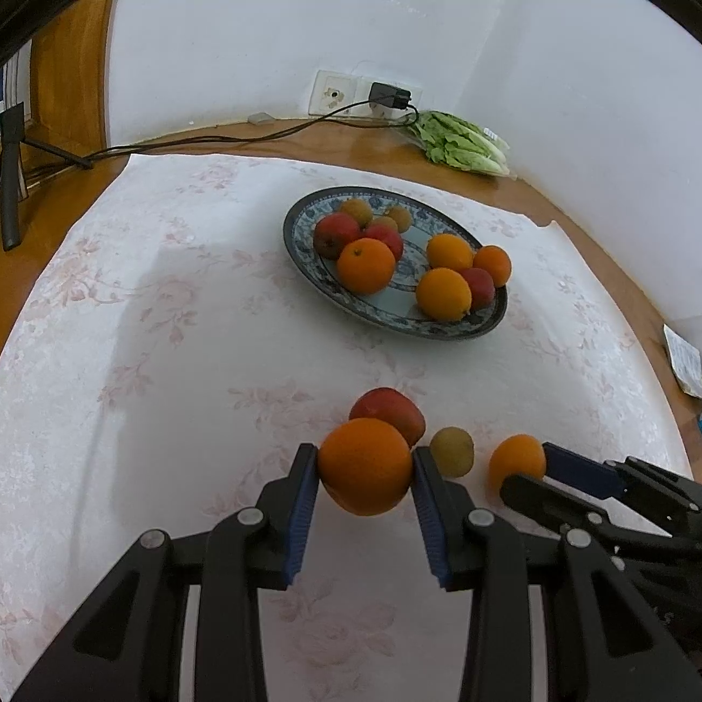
The blue-patterned plate @ [391, 308] needs to end up where the red fruit @ [337, 230] is; how far left/right, up/down and forward/back should it go by the camera's axes? Give it in centimeters. Use signs: + is left and down and forward.
Answer:
+3.5, -5.0, -1.0
Would a robot that picked up the orange @ [364, 459] and carried it to the red fruit @ [337, 230] need to move it farther from the camera or closer to the camera?
Answer:
farther
Looking at this image, is the small yellow fruit @ [451, 447] placed to the right or the left of the red fruit @ [337, 230]?
Answer:
right
in the picture, is the orange @ [364, 459] down or up relative to the red fruit @ [337, 230]?
Answer:
down
Check this for me: is the orange @ [364, 459] wider than 2 centimeters?
Answer:
Yep.
For reaching the blue-patterned plate @ [391, 308], does the small yellow fruit @ [451, 447] go up or down in the picture?
Answer:
up
